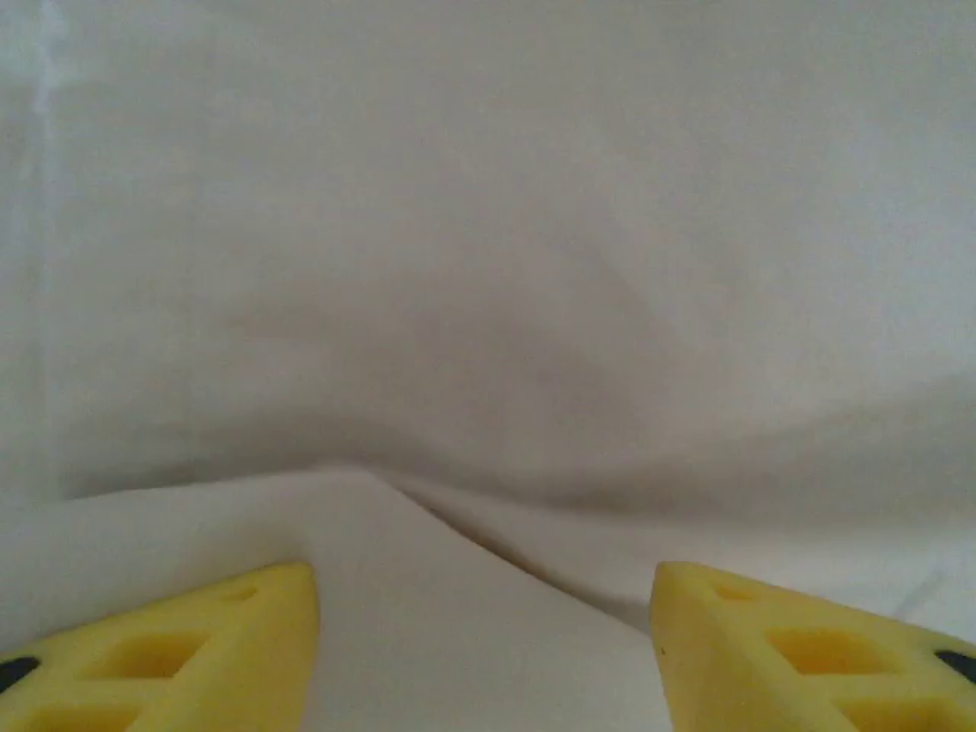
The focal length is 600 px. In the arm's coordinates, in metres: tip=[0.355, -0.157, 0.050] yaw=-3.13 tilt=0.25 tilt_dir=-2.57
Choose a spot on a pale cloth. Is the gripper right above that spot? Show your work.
Pale cloth: pixel (504, 305)
Spot straight below the gripper: (460, 522)
Gap right in the picture ≈ 0.010 m
Gap up in the picture ≈ 0.039 m
Picture right, in the arm's axes = (cos(yaw), sin(yaw)) = (cos(-3.13), sin(-3.13)) = (-1.000, -0.012)
Picture up, in the arm's axes = (-sin(yaw), cos(yaw)) = (0.012, -1.000)
Move = gap right × picture right + gap up × picture up = 0.010 × (-1.000, -0.012) + 0.039 × (0.012, -1.000) = (-0.010, -0.039) m
Target = tip + move = (0.355, -0.157) + (-0.010, -0.039) = (0.345, -0.196) m
Length of the move = √((-0.010)² + (-0.039)²) = 0.040 m
Lined up (within 0.02 m)? 0.040 ≥ 0.02, so no
